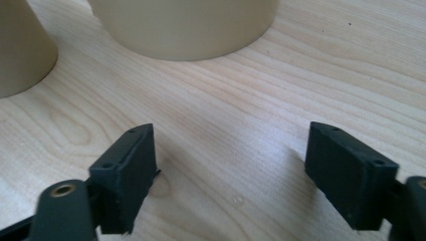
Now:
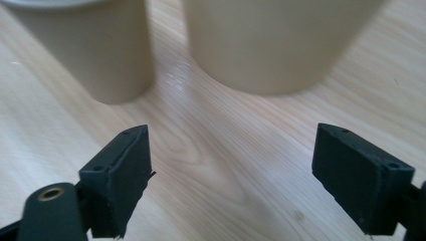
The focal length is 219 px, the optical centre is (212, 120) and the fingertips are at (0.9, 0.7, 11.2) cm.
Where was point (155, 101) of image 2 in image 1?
[55, 87]
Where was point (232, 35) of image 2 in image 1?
out of view
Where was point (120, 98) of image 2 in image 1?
[10, 90]
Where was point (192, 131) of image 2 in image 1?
[101, 115]
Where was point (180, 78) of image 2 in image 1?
[87, 55]
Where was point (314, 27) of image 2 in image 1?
out of view
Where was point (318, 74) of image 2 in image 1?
[258, 29]
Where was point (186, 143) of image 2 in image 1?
[92, 131]
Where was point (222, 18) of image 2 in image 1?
out of view
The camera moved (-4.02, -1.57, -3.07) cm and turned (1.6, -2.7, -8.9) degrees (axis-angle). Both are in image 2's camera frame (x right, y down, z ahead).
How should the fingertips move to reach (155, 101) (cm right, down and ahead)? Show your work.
Match in image 1: (55, 87)
Lens distortion: small
Corrected for the turn = (55, 87) rotated by (-1.6, 2.7, 8.9) degrees = (77, 72)
Shift in x = 77 - 155 = -78 px
Pixels from centre = 77 - 212 = -135 px
Depth = (focal length × move right - pixels from centre × move ahead) / shift = (219 × (-4.02) - (-135) × (-3.07)) / (-78) = (-880.38 - 414.45) / (-78) = -1294.83 / (-78) = 16.6 cm
Right of the camera = (x - centre x) × depth / focal length = (155 - 212) × 16.6 / 219 = -4.3 cm
Down from the camera = (y - centre y) × depth / focal length = (101 - 120) × 16.6 / 219 = -1.4 cm
Offset = (right, down, depth) - fingertips = (-4.3, -1.4, 16.6) - (0.9, 0.7, 11.2) = (-5.2, -2.1, 5.4) cm
Would the fingertips close on that exact spot? no
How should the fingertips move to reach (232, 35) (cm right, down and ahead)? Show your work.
Match in image 1: out of view, so can't triangulate
Estimated depth ≈ 13.4 cm
Right of the camera = (x - centre x) × depth / focal length = (232 - 212) × 13.4 / 219 = 1.2 cm
Down from the camera = (y - centre y) × depth / focal length = (35 - 120) × 13.4 / 219 = -5.2 cm
Offset = (right, down, depth) - fingertips = (1.2, -5.2, 13.4) - (0.9, 0.7, 11.2) = (0.3, -5.9, 2.2) cm
Would the fingertips close on that exact spot? no
